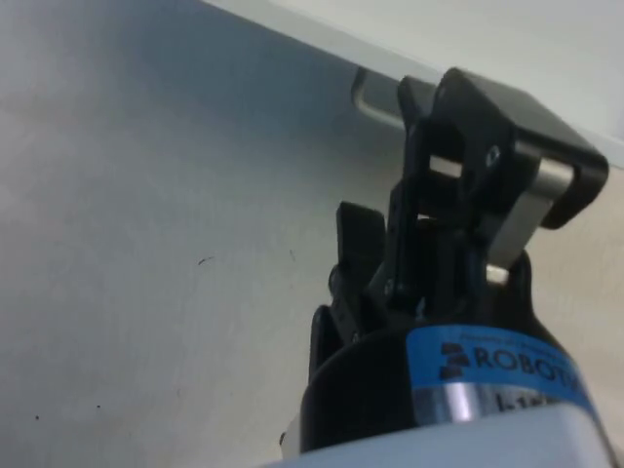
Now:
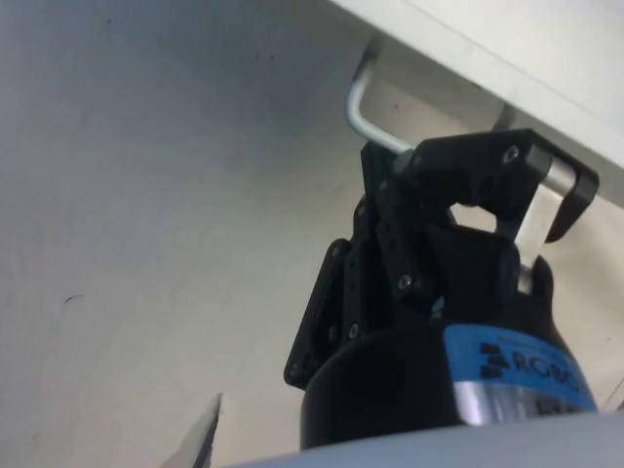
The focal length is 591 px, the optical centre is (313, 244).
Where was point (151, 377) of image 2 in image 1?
[277, 335]
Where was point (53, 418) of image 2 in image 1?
[193, 374]
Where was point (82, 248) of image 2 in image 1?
[209, 213]
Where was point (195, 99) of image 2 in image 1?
[301, 65]
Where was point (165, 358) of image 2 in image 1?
[289, 316]
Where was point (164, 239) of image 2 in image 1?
[280, 201]
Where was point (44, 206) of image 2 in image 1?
[175, 177]
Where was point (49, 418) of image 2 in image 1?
[189, 374]
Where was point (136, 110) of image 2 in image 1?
[248, 81]
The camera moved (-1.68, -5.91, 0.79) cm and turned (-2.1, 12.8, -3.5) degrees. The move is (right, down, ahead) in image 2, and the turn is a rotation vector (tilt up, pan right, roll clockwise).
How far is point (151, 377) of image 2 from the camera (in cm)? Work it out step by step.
Match in image 1: (277, 335)
Lens distortion: small
With the camera's turn undone = (277, 335) rotated by (2.1, -12.8, 3.5) degrees = (136, 310)
Shift in y = 310 - 377 = -67 px
Pixels from centre = 310 - 244 = 66 px
Depth = (focal length × move down - pixels from centre × move ahead) / shift = (591 × (-5.91) - 66 × 0.79) / (-67) = (-3492.81 - 52.14) / (-67) = -3544.95 / (-67) = 52.9 cm
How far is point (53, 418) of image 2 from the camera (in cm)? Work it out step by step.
Match in image 1: (193, 374)
Lens distortion: small
With the camera's turn undone = (193, 374) rotated by (2.1, -12.8, 3.5) degrees = (40, 348)
Shift in y = 348 - 418 = -70 px
Pixels from centre = 348 - 244 = 104 px
Depth = (focal length × move down - pixels from centre × move ahead) / shift = (591 × (-5.91) - 104 × 0.79) / (-70) = (-3492.81 - 82.16) / (-70) = -3574.97 / (-70) = 51.1 cm
